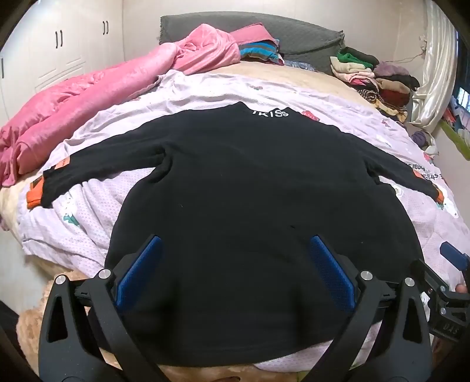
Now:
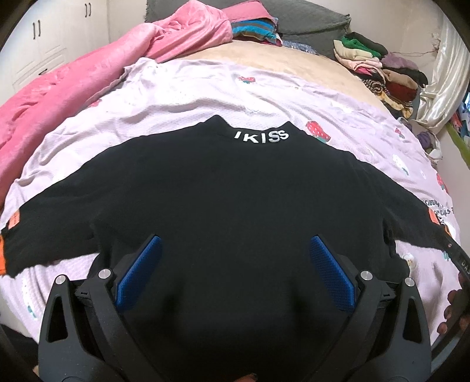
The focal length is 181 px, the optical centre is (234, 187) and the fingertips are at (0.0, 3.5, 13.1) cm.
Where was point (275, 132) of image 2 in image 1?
[279, 111]
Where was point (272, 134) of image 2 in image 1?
[277, 111]
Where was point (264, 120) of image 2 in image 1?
[271, 107]
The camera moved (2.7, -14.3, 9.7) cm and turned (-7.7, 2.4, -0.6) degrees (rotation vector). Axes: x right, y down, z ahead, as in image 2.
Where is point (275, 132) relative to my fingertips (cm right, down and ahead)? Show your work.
Same point in image 1: (279, 111)
Lens distortion: too large to triangulate
Depth ~ 27.2 cm
Right of the camera ~ 6.4 cm
Down from the camera ~ -8.6 cm
From the fingertips = (right, down, depth) - fingertips = (6.4, -8.6, 27.2) - (0.0, 3.5, 13.1) = (6.4, -12.1, 14.1) cm
Between the fingers? no
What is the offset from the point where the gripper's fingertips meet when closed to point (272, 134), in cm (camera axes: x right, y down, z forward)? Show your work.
Same point in image 1: (277, 111)
Lens distortion: too large to triangulate
Depth ~ 27.1 cm
Right of the camera ~ 5.9 cm
Down from the camera ~ -8.3 cm
From the fingertips = (right, down, depth) - fingertips = (5.9, -8.3, 27.1) - (0.0, 3.5, 13.1) = (5.9, -11.8, 14.0) cm
Between the fingers? no
